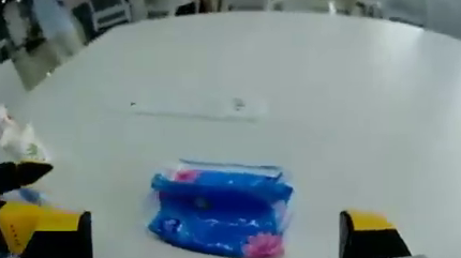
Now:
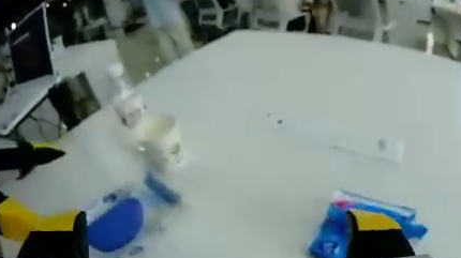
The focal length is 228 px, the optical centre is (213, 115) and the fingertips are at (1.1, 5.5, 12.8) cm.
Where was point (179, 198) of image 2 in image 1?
[38, 195]
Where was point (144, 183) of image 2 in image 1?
[16, 189]
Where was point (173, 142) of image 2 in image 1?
[27, 144]
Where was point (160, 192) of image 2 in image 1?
[24, 194]
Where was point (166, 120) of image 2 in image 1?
[23, 124]
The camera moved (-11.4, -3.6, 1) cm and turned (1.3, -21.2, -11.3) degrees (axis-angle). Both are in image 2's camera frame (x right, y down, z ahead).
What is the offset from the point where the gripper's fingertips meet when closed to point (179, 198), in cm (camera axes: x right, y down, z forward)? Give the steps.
Match in image 1: (38, 195)
Lens distortion: too large to triangulate
Depth ≈ 29.2 cm
Right of the camera ≈ -4.6 cm
Down from the camera ≈ 11.2 cm
From the fingertips = (right, down, depth) - fingertips = (-4.6, 11.2, 29.2) - (1.1, 5.5, 12.8) = (-5.7, 5.7, 16.4) cm
Between the fingers? no
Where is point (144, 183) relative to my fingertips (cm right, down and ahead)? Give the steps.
Match in image 1: (16, 189)
Lens distortion: too large to triangulate
Depth ≈ 34.7 cm
Right of the camera ≈ -11.3 cm
Down from the camera ≈ 11.1 cm
From the fingertips = (right, down, depth) - fingertips = (-11.3, 11.1, 34.7) - (1.1, 5.5, 12.8) = (-12.4, 5.6, 21.9) cm
Between the fingers? no
